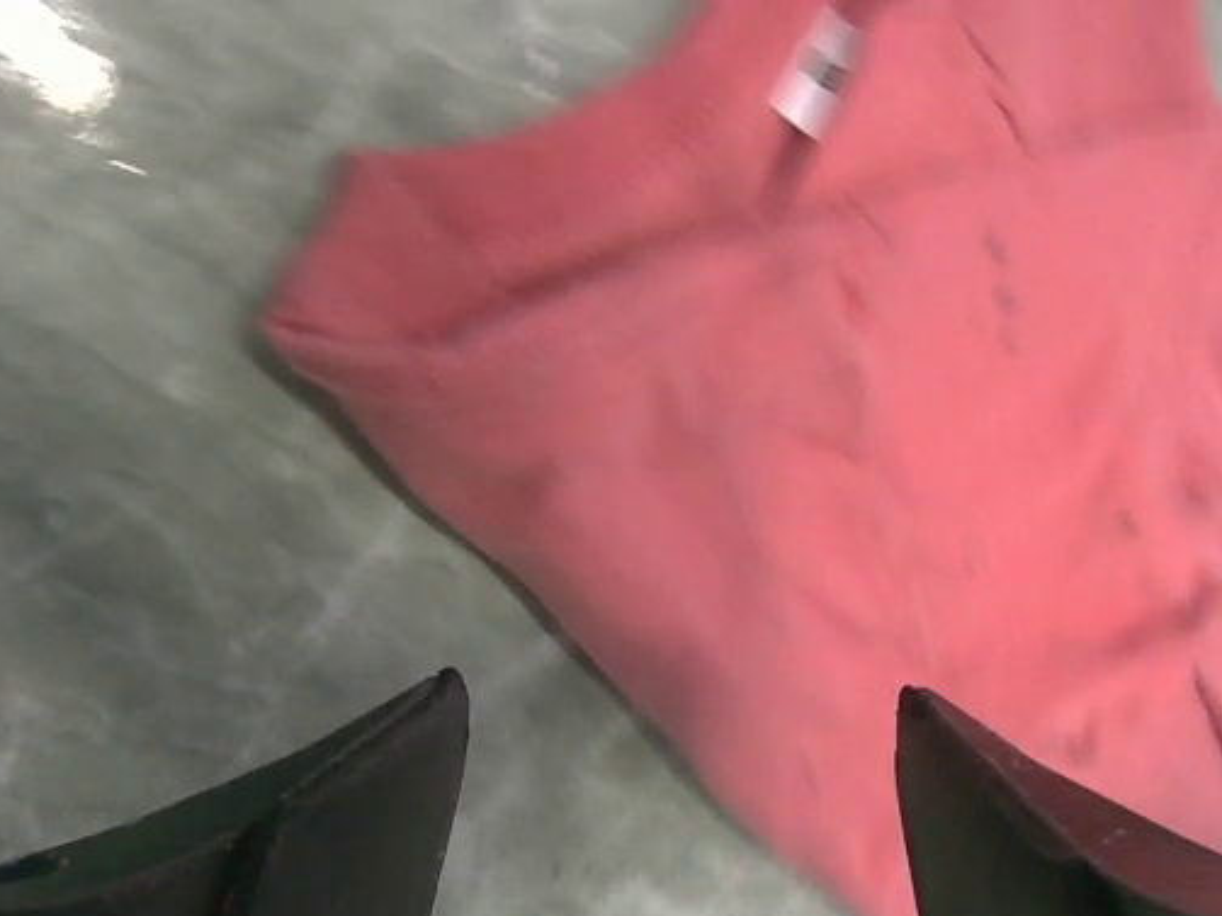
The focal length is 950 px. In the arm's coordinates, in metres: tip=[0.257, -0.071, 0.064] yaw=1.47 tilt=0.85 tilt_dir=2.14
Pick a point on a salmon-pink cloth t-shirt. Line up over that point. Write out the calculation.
Salmon-pink cloth t-shirt: pixel (878, 406)
Where the gripper would land: (497, 594)
Gap right in the image ≈ 0.095 m
Gap up in the image ≈ 0.028 m
Image right, in the arm's axes = (cos(yaw), sin(yaw)) = (cos(1.47), sin(1.47)) = (0.101, 0.995)
Image up, in the arm's axes = (-sin(yaw), cos(yaw)) = (-0.995, 0.101)
Move = gap right · image right + gap up · image up = 0.095 · (0.101, 0.995) + 0.028 · (-0.995, 0.101) = (-0.018, 0.097) m
Goal = tip + move = (0.257, -0.071) + (-0.018, 0.097) = (0.239, 0.026) m
Length of the move = √((-0.018)² + 0.097²) = 0.099 m
Lined up before the move (within 0.02 m)? 0.099 ≥ 0.02, so no
